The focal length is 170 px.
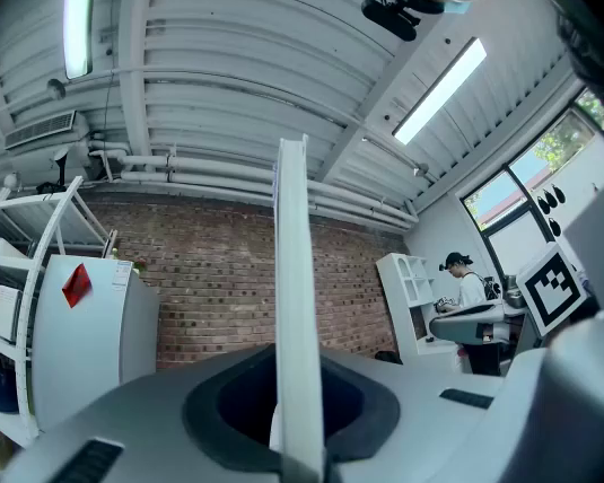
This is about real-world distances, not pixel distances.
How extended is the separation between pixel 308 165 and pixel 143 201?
179.6cm

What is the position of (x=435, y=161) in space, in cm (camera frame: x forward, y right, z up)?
(208.7, 193.9, 119.5)

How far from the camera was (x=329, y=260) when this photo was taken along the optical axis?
73.77 inches

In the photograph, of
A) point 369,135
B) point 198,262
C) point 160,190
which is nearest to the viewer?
point 198,262

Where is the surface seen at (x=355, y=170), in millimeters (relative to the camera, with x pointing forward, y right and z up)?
(2109, 682, 910)

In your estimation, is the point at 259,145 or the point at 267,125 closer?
the point at 267,125

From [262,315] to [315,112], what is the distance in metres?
1.902

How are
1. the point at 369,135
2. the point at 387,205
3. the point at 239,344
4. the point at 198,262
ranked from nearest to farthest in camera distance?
the point at 239,344
the point at 198,262
the point at 369,135
the point at 387,205

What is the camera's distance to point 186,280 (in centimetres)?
113.0

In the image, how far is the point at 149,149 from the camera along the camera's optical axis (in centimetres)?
124.8

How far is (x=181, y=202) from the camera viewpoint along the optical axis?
4.733 feet

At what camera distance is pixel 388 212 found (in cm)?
226.9

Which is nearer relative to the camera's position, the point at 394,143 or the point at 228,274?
the point at 228,274

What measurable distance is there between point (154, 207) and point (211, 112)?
102.5cm

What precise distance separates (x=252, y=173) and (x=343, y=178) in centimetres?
123.4

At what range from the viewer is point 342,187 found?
7.461 feet

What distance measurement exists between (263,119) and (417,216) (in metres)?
2.671

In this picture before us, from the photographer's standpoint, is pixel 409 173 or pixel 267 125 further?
pixel 409 173

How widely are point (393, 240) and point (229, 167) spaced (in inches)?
104.86

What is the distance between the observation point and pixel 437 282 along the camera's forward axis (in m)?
2.305

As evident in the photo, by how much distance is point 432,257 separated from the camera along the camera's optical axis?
246.9 centimetres

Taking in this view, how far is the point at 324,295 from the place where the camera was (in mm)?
1614

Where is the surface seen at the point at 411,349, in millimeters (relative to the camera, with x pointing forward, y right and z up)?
(1498, 1233, -1148)
